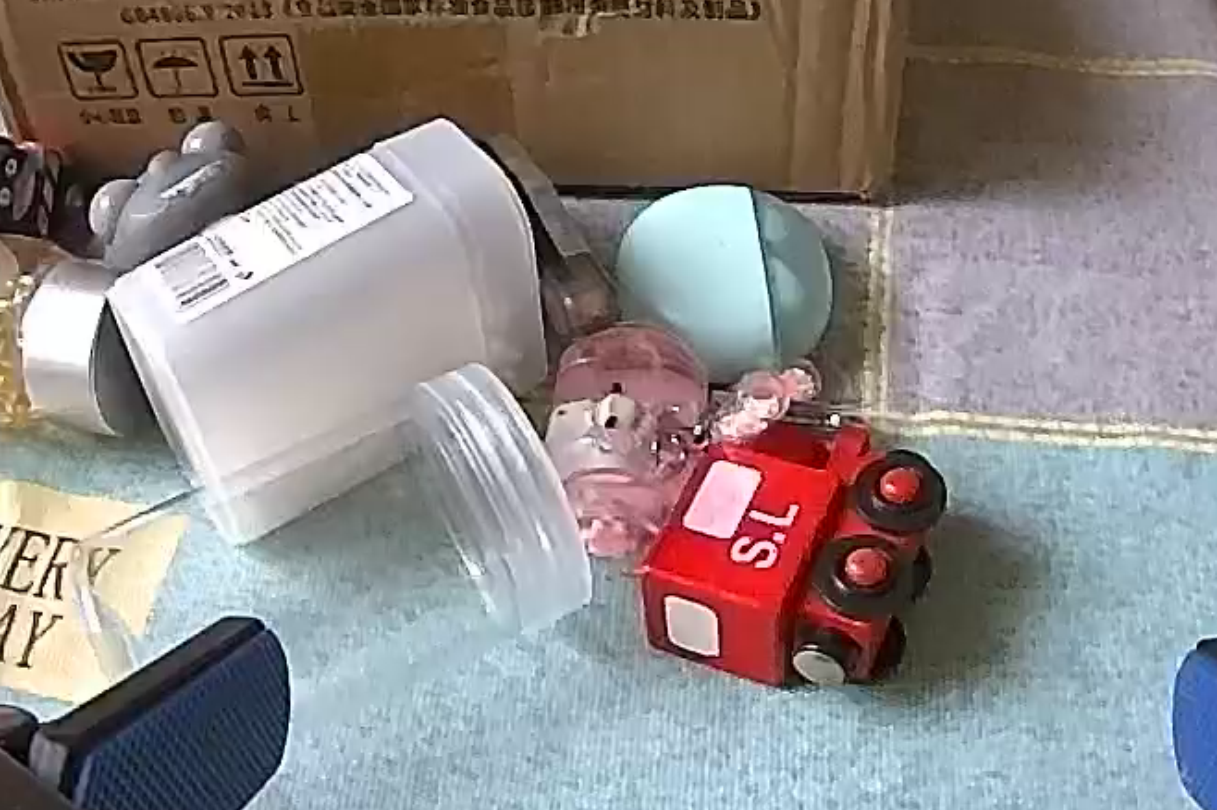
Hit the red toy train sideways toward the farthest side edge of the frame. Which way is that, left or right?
Left.

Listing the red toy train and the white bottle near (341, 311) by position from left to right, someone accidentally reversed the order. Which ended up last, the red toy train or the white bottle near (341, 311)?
The white bottle.

